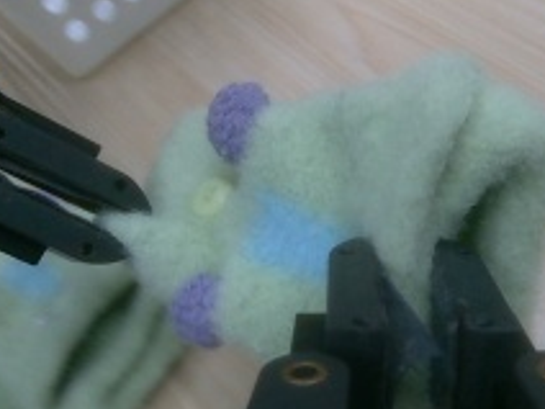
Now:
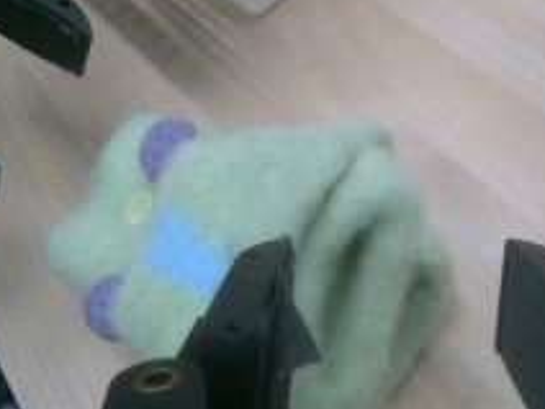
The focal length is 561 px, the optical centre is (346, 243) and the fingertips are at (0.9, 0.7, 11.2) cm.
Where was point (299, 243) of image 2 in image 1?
[14, 292]
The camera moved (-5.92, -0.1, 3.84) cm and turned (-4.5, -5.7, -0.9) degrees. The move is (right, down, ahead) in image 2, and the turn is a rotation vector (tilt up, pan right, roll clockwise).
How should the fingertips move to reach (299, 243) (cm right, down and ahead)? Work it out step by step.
Match in image 1: (14, 292)
Lens distortion: small
Corrected for the turn = (14, 292) rotated by (4.5, 5.7, 0.9) degrees = (86, 242)
Shift in x = 86 - 299 = -213 px
Pixels from centre = 86 - 346 = -260 px
Depth = (focal length * move right - pixels from centre * move ahead) / shift = (561 * (-5.92) - (-260) * 3.84) / (-213) = (-3321.12 - (-998.4)) / (-213) = -2322.72 / (-213) = 10.9 cm
Right of the camera = (x - centre x) * depth / focal length = (299 - 346) * 10.9 / 561 = -0.9 cm
Down from the camera = (y - centre y) * depth / focal length = (243 - 243) * 10.9 / 561 = 0.0 cm
Offset = (right, down, depth) - fingertips = (-0.9, 0.0, 10.9) - (0.9, 0.7, 11.2) = (-1.8, -0.7, -0.3) cm
Between the fingers? yes
